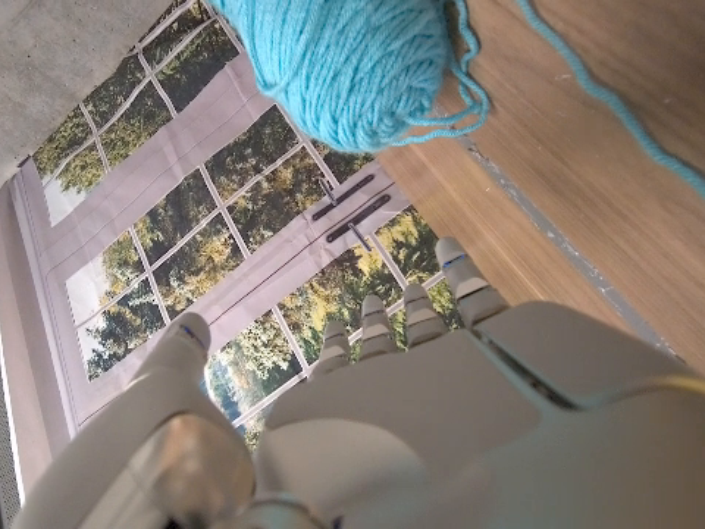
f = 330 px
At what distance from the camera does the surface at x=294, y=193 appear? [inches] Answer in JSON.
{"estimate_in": 23.3}

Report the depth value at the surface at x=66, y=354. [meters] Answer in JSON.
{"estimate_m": 0.613}

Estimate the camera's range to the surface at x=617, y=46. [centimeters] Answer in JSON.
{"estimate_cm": 13.8}

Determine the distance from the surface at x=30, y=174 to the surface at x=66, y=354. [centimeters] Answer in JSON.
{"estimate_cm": 49.7}

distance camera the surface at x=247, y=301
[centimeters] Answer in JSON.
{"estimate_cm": 56.1}

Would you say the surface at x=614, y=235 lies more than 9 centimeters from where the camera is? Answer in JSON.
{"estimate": true}

